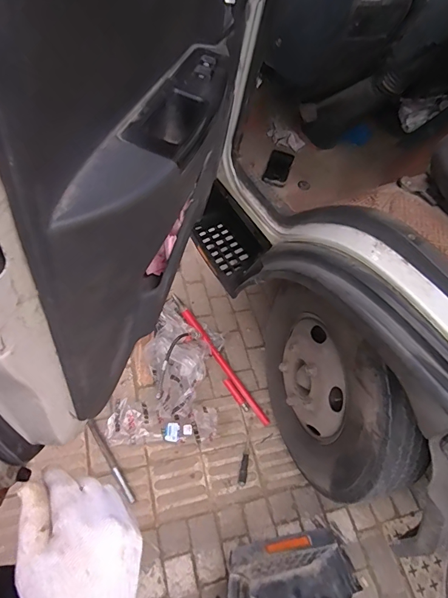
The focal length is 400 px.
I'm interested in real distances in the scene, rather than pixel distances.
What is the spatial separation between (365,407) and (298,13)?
3.222 feet

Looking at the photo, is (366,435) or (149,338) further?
(149,338)

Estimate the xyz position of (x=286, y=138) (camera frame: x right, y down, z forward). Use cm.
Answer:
(21.7, -55.6, 137.1)

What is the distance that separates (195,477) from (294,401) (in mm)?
462

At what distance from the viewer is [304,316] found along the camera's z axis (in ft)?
4.518

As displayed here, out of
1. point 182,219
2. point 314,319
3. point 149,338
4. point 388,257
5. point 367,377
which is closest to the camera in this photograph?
point 182,219

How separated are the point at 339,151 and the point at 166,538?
145.9cm

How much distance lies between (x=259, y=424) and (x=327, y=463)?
0.414 m

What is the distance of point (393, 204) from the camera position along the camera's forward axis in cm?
94.7

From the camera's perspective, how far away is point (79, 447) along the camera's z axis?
1423 millimetres

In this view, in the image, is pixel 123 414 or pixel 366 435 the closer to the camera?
pixel 366 435

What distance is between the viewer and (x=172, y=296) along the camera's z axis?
187.8cm

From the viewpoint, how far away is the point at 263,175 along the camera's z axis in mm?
1274

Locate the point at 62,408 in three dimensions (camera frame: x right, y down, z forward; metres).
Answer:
(-0.150, 0.102, 0.369)

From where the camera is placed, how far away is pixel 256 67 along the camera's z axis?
1.086 metres

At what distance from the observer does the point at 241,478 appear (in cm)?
145.3

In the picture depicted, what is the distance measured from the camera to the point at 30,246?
8.10 inches

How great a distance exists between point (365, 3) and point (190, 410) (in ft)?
4.384

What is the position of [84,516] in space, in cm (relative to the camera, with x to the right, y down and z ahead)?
(-12.1, 18.8, 34.1)

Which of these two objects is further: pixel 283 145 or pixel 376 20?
pixel 283 145

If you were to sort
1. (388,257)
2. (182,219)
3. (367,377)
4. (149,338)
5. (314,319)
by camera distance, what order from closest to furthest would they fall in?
(182,219) < (388,257) < (367,377) < (314,319) < (149,338)

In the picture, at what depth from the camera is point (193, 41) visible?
49.6cm

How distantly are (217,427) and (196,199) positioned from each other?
3.692ft
